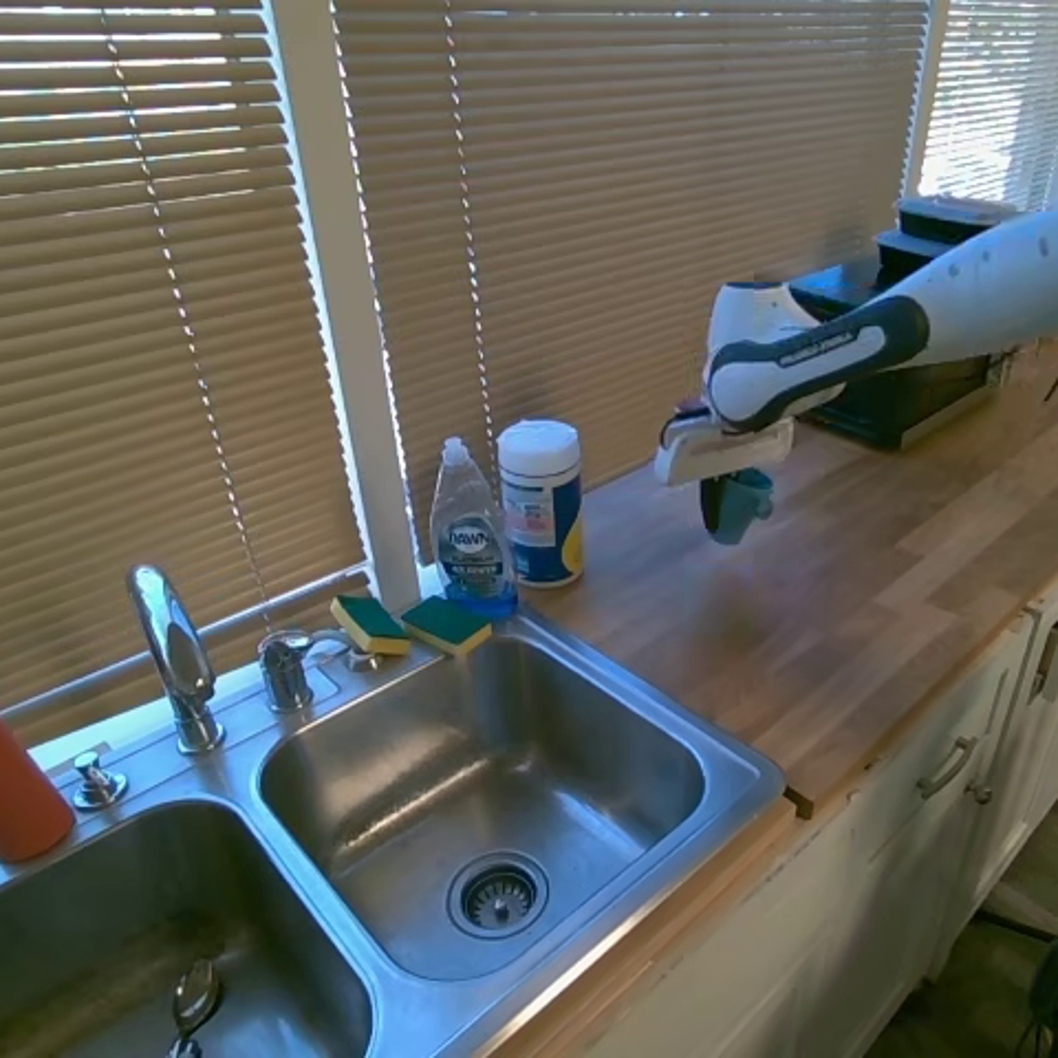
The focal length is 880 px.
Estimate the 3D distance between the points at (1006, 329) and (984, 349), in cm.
3.9
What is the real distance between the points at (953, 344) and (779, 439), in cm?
37.1
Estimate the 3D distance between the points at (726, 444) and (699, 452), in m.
0.042
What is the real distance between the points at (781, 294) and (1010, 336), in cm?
29.1
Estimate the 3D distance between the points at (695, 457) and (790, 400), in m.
0.221
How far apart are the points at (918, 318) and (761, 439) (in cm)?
36.4
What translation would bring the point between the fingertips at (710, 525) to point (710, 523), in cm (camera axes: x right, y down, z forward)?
-0.2, -0.3, -2.0
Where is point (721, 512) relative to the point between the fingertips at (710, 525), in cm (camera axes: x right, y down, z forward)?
1.3, -1.8, -2.1
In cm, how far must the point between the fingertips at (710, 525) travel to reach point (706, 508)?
3.6
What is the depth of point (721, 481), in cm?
117.3
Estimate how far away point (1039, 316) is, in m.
0.762
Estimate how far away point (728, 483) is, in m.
1.182
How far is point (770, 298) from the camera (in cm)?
100.4
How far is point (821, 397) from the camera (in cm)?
99.8
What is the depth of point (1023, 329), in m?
0.779
